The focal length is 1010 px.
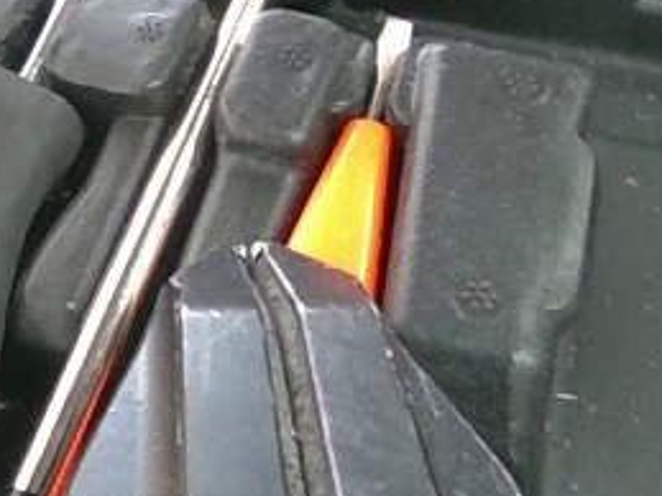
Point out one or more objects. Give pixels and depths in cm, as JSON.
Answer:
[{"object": "slim orange tester screwdriver", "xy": [338, 182], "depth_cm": 11.3}]

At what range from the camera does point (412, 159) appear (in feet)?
0.374

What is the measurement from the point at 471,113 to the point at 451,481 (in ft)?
0.194

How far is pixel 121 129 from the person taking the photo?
0.118m

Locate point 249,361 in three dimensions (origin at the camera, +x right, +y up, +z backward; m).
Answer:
(-0.006, -0.008, -0.073)

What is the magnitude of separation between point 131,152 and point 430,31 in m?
0.051

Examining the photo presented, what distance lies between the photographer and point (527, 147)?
11.5cm

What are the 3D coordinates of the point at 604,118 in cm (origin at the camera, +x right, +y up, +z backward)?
(3.5, 1.7, -13.8)

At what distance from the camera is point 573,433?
11.5 centimetres

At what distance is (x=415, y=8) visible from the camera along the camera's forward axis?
0.145 metres

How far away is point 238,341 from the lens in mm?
76

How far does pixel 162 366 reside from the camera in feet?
0.259

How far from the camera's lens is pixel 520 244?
10.8cm

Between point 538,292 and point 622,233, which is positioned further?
point 622,233

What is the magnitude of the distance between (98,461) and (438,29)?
9.5 centimetres

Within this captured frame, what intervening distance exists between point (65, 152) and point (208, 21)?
0.026 metres
